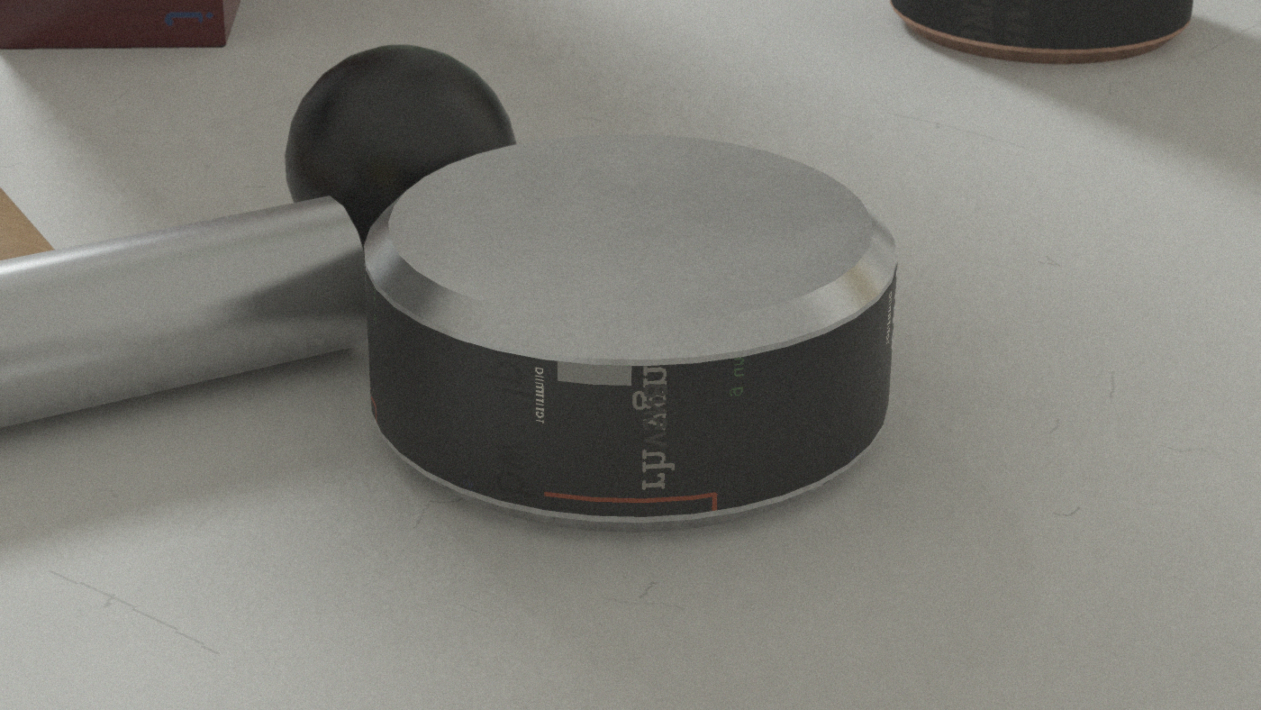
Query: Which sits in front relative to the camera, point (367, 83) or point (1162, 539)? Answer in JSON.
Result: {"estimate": "point (1162, 539)"}
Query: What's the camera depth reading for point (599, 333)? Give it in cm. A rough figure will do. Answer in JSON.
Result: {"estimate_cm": 33}
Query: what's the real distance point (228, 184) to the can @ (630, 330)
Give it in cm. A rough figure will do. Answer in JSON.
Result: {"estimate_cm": 17}
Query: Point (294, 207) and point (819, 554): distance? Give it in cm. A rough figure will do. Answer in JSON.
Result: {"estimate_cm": 11}
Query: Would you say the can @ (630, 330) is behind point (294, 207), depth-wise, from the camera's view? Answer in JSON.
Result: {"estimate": false}
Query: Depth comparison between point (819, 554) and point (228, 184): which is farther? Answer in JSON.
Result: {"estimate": "point (228, 184)"}
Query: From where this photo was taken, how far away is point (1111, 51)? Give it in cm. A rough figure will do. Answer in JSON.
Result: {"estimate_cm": 54}
